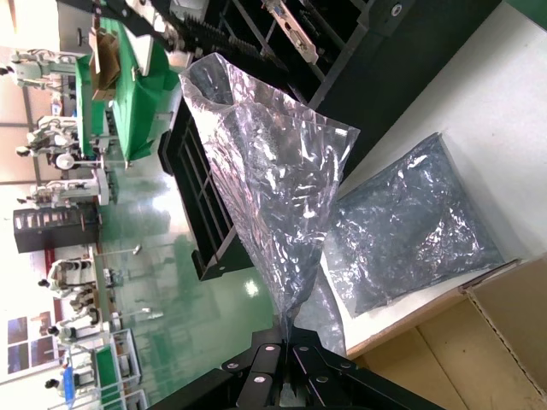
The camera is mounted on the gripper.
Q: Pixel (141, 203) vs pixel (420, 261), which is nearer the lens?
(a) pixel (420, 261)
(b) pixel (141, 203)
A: a
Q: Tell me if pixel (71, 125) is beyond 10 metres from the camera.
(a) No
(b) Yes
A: a
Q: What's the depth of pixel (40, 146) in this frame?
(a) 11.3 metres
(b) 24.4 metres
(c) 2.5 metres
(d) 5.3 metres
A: d
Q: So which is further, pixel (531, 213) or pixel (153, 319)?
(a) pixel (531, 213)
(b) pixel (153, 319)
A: b
